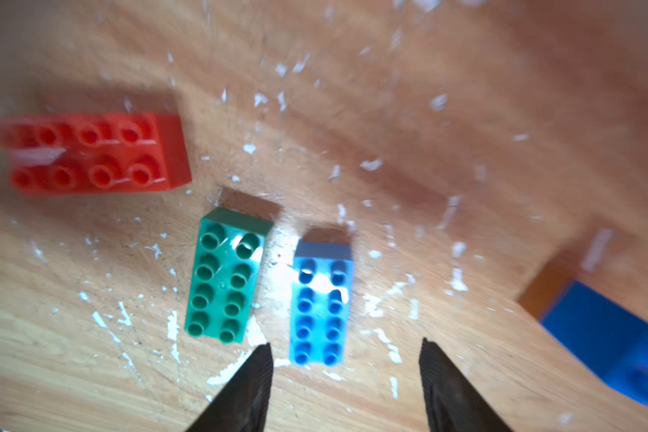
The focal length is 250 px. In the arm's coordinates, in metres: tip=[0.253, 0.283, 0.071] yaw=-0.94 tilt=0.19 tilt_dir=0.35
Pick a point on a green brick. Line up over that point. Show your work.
Green brick: pixel (232, 232)
Spot straight below the gripper: (344, 294)
Gap right in the image ~ -0.054 m
Gap up in the image ~ 0.033 m
Image right, in the arm's axes = (cos(yaw), sin(yaw)) = (cos(-0.94), sin(-0.94)) = (0.590, -0.808)
Image up, in the arm's axes = (-sin(yaw), cos(yaw)) = (0.808, 0.590)
Move = gap right * image right + gap up * image up = -0.054 * (0.590, -0.808) + 0.033 * (0.808, 0.590) = (-0.005, 0.063) m
Goal = tip + move = (0.253, 0.283) + (-0.005, 0.063) = (0.248, 0.346) m
Distance to move = sqrt((-0.005)**2 + 0.063**2) = 0.063 m
Lined up before moving (within 0.02 m)? 0.063 >= 0.02, so no
